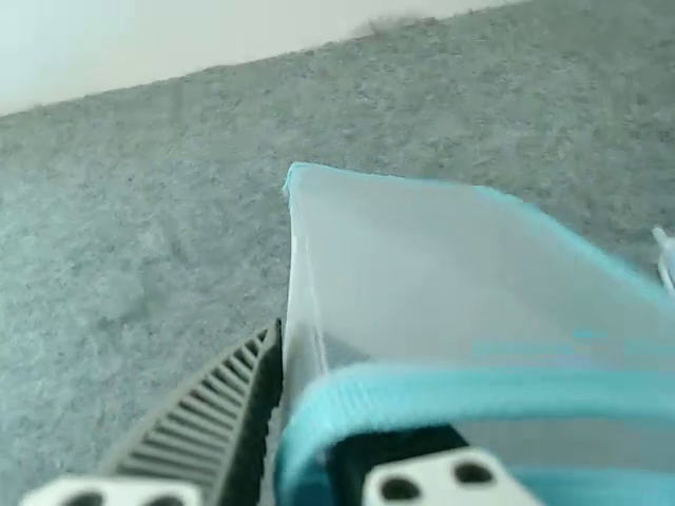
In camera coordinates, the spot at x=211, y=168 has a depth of 35 cm.
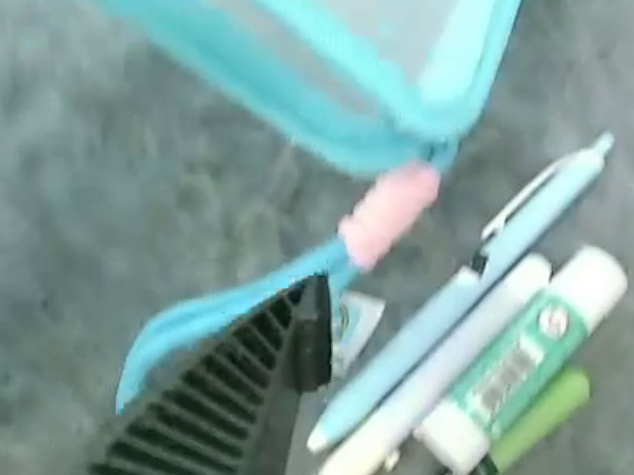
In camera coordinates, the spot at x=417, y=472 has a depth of 23 cm.
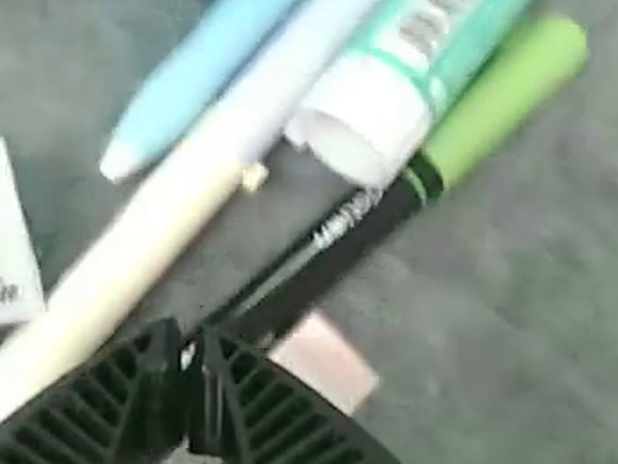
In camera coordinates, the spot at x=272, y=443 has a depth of 10 cm.
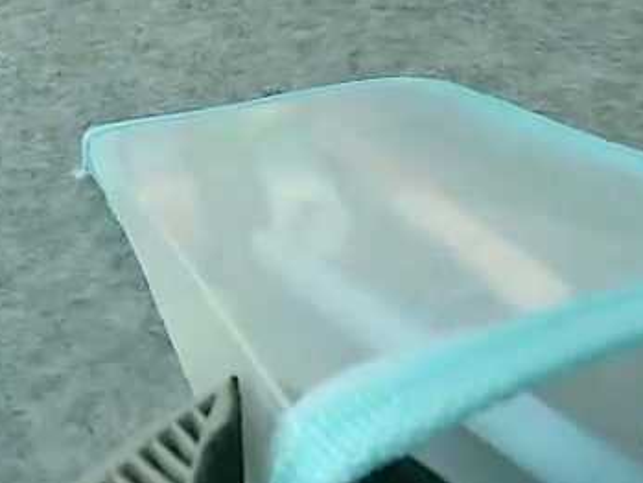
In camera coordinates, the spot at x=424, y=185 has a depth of 24 cm.
